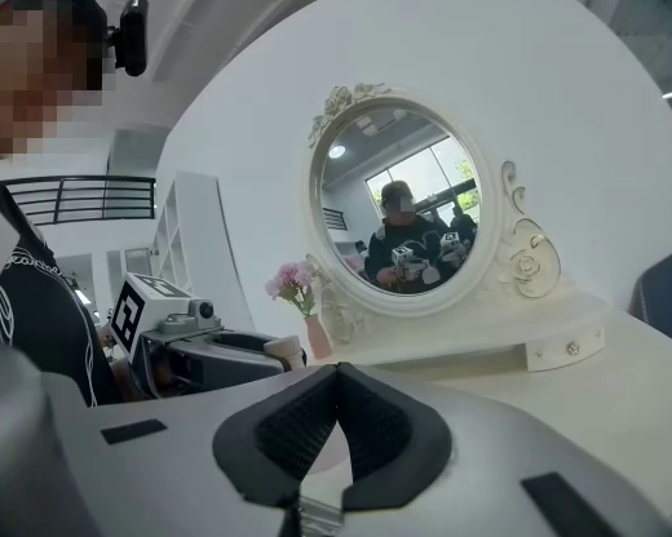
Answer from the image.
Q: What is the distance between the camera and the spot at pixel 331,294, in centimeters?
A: 61.0 cm
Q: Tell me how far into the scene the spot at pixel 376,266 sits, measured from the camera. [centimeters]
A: 55.3 cm
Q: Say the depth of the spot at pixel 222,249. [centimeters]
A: 96.3 cm
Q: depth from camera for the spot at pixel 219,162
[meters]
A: 1.015 m
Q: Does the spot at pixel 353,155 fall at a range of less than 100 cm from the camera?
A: yep
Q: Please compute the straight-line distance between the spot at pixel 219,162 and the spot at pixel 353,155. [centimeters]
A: 95.7 cm
